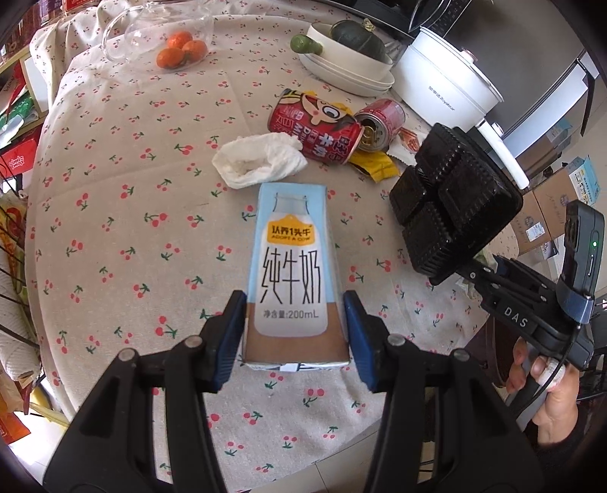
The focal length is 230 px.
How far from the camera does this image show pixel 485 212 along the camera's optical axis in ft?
0.360

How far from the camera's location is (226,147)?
0.160 m

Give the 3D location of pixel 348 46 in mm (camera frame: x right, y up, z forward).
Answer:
(85, 295, 260)

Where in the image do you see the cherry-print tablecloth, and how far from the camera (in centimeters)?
[114, 235], 13.9 centimeters

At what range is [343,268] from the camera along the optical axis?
0.630 feet

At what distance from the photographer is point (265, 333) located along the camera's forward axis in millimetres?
98

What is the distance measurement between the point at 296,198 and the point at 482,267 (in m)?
0.158

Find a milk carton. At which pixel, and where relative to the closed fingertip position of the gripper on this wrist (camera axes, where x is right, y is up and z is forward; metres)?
[290, 273], offset (-0.001, 0.017, -0.015)

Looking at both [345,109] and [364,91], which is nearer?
[345,109]

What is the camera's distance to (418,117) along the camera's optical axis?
381 millimetres

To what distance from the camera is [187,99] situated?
0.213 m

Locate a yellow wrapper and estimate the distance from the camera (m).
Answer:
(374, 167), 0.237 m

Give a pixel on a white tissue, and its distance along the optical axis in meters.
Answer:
(262, 161), 0.163 meters

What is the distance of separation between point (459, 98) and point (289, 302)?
46.1cm

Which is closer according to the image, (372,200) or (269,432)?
(269,432)

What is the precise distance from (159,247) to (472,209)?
0.711ft

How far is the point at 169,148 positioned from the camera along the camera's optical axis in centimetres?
18.2

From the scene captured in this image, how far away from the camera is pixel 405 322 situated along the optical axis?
19.0 cm

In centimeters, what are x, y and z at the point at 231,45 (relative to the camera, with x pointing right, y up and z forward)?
(-10.6, 32.9, 28.6)

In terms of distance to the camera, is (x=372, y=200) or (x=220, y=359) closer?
(x=220, y=359)

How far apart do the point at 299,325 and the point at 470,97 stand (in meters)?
0.477
